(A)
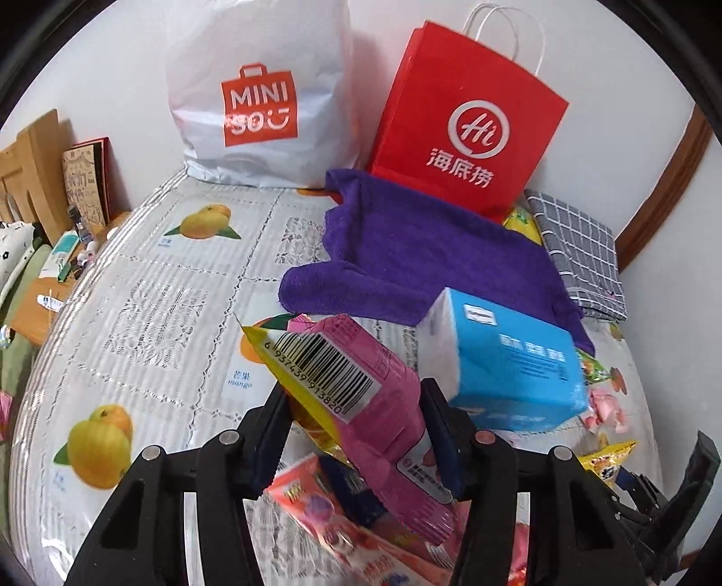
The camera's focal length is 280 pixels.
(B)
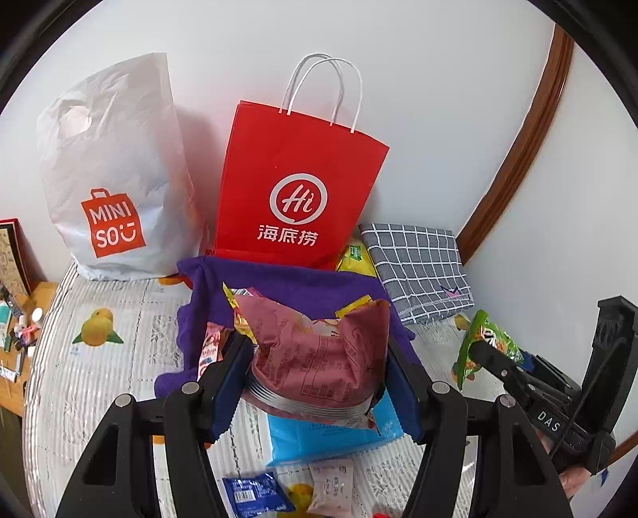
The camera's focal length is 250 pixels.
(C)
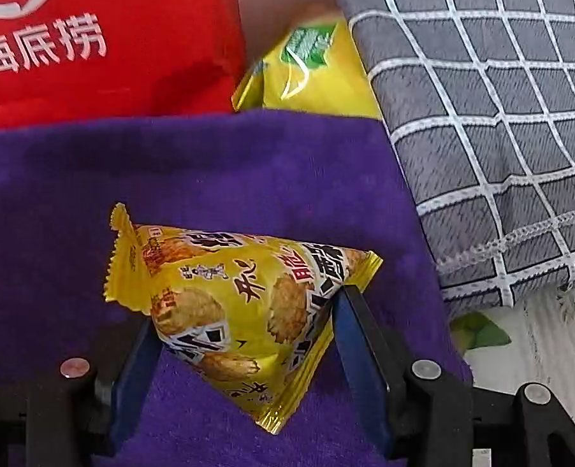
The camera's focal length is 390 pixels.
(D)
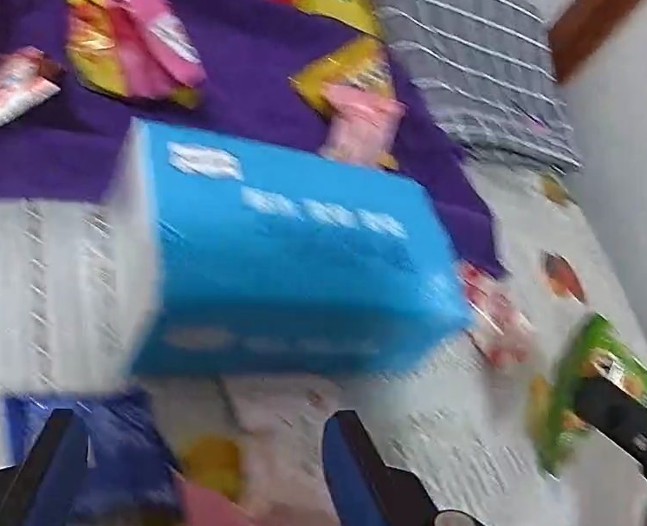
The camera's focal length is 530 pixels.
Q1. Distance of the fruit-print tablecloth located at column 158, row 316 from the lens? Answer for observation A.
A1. Somewhere near 178 mm.

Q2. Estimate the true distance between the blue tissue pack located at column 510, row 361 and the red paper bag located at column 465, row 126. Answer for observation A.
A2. Looks like 288 mm.

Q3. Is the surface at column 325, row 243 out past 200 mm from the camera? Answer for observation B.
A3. yep

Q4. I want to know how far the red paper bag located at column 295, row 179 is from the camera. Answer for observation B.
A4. Roughly 314 mm from the viewpoint.

